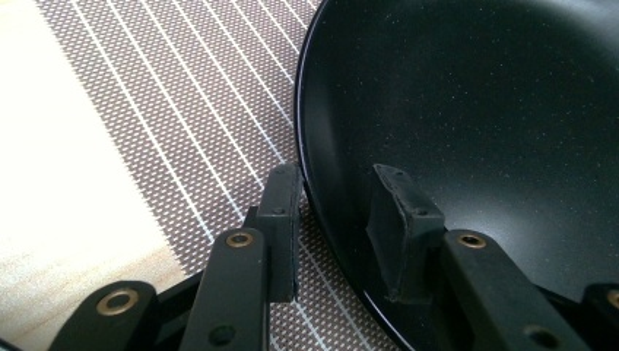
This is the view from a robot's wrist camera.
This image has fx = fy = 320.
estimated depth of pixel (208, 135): 0.124 meters
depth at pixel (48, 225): 0.099 meters
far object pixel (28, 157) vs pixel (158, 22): pixel (158, 22)
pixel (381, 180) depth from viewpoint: 0.090 meters
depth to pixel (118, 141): 0.115 meters
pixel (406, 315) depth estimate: 0.087 meters
